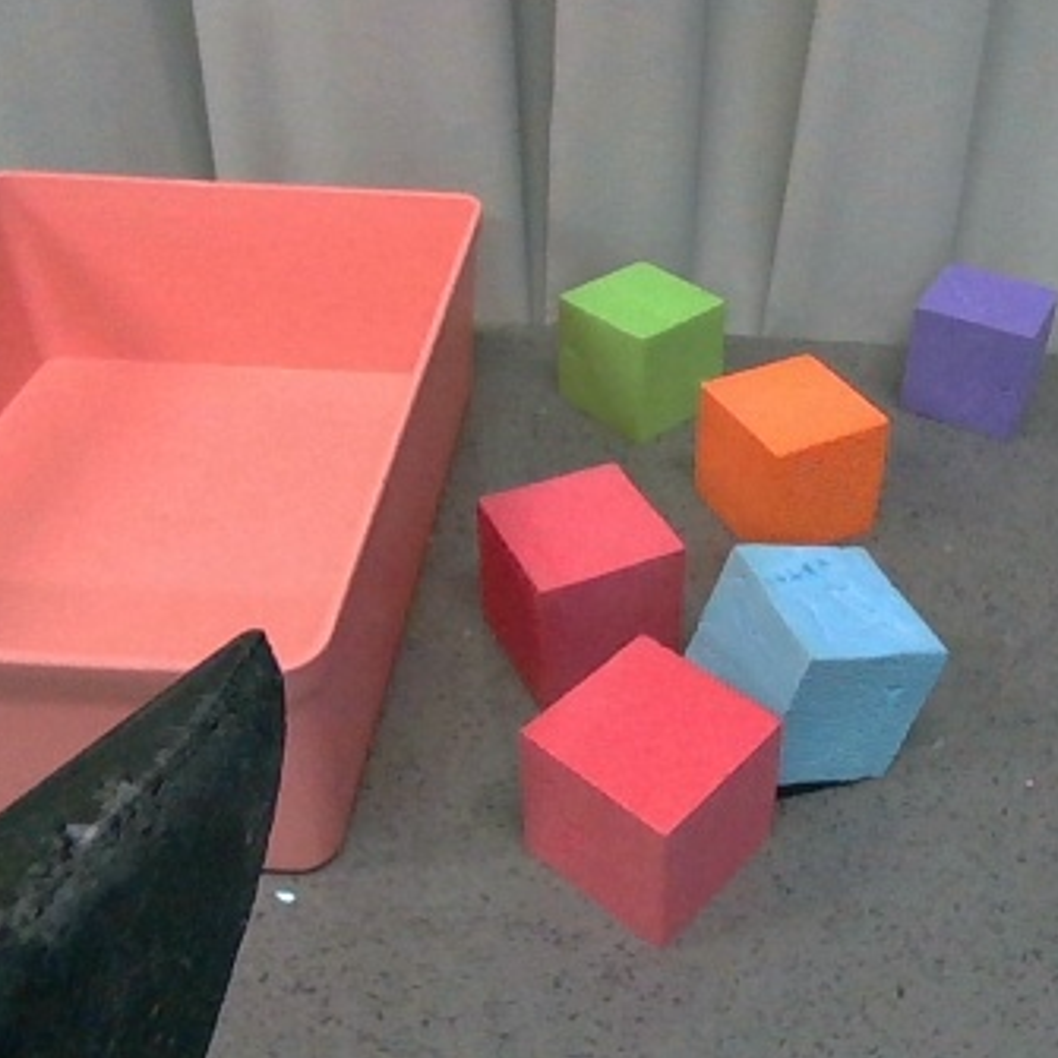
**Question:** In a frame centered on the blue block at pixel <806, 630> with image x pointing right, is the x coordinate of the pink cube at pixel <645, 765> negative or positive?
**Answer:** Negative

**Question:** After the wrist spins the camera 360 degrees about its viewing axis, where does the blue block at pixel <806, 630> appear, right or left?
**Answer:** Right

